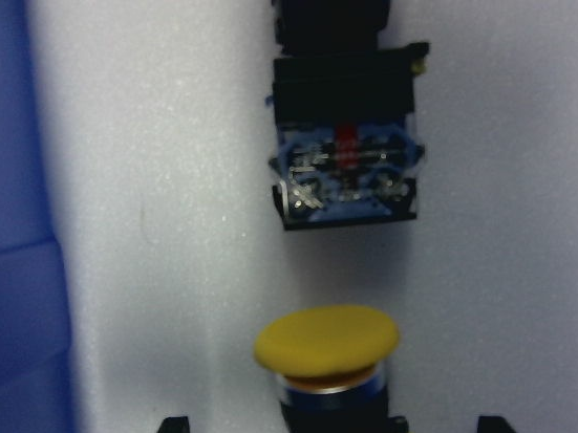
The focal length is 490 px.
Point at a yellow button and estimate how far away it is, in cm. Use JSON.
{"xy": [324, 341], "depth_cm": 12.7}
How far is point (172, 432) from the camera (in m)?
0.135
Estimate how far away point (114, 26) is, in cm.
13.7
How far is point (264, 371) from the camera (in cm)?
15.3
